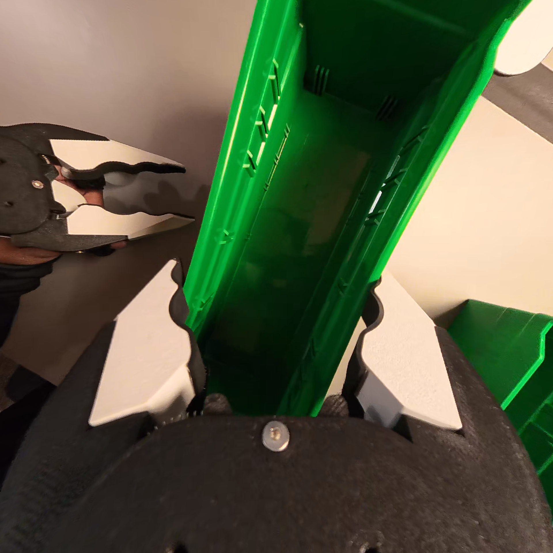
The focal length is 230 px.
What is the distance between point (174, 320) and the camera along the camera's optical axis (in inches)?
3.45

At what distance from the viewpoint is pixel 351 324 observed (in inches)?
4.87

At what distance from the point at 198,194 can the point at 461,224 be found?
0.955ft

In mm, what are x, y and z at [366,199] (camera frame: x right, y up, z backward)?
(67, 58, -174)

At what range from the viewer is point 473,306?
0.252 metres

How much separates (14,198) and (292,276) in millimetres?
217

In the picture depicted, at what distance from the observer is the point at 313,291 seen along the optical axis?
20.7cm

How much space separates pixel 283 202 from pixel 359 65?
101mm

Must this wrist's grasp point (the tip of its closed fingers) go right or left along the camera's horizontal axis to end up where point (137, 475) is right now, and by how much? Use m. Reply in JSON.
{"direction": "left", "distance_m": 0.025}

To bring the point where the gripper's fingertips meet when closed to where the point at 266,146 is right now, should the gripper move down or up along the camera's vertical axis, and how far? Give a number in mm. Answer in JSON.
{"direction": "up", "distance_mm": 74}

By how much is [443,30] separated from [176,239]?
0.886ft

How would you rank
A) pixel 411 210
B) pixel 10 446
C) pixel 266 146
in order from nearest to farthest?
pixel 411 210 → pixel 266 146 → pixel 10 446

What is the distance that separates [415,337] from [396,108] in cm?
17.6

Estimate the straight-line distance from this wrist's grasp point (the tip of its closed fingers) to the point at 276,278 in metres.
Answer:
0.058

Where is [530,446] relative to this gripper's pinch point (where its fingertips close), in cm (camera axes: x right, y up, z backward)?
(24.8, -17.9, -7.2)

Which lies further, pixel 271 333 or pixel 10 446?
pixel 10 446

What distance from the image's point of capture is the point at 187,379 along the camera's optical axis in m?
0.069

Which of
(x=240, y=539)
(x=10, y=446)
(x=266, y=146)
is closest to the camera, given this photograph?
(x=240, y=539)

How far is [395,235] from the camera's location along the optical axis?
0.113 metres

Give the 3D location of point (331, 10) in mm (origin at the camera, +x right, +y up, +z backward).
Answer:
(30, 148, -129)

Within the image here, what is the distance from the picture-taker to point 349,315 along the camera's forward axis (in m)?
0.125

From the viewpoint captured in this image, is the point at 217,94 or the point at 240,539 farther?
the point at 217,94

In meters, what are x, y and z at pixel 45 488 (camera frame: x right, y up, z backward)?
(-0.045, -0.041, -0.045)

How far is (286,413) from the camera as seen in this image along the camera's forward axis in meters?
0.193

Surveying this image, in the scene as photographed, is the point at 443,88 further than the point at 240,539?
Yes

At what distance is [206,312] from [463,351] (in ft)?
0.834

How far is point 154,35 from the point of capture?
0.238 meters
